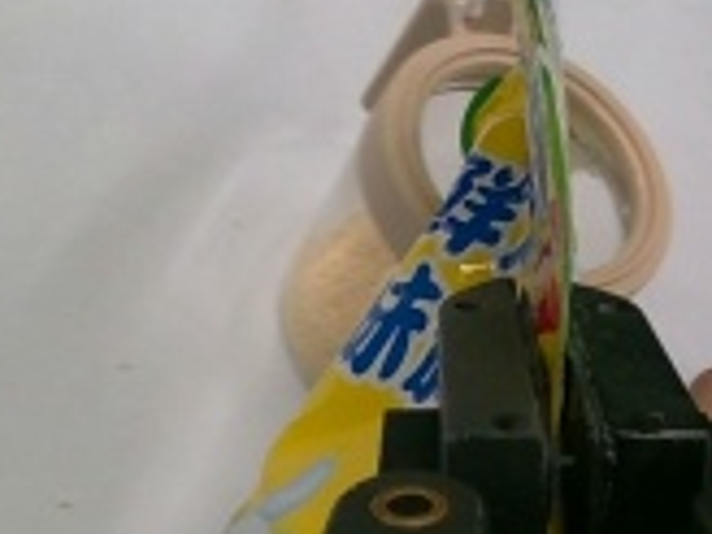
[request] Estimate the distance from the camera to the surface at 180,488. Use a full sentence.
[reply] The surface at 180,488 has a depth from the camera of 25.6 cm.
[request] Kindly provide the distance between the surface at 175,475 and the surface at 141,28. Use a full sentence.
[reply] The actual distance between the surface at 175,475 and the surface at 141,28 is close to 15.5 cm.
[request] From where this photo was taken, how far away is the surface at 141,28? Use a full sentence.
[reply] The z-distance from the camera to the surface at 141,28 is 32.9 cm.
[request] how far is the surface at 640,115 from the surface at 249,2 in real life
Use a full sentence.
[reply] The distance separating the surface at 249,2 and the surface at 640,115 is roughly 16.6 cm.
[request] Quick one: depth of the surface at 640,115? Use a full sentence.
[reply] Relative to the camera, the surface at 640,115 sits at a depth of 39.4 cm.
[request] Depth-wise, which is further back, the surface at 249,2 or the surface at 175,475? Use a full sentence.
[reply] Of the pair the surface at 249,2 and the surface at 175,475, the one farther out is the surface at 249,2.
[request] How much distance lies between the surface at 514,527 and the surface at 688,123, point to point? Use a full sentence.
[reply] The segment joining the surface at 514,527 and the surface at 688,123 has a length of 35.9 cm.
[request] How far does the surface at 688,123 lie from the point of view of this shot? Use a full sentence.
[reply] The surface at 688,123 lies at roughly 40.3 cm from the camera.
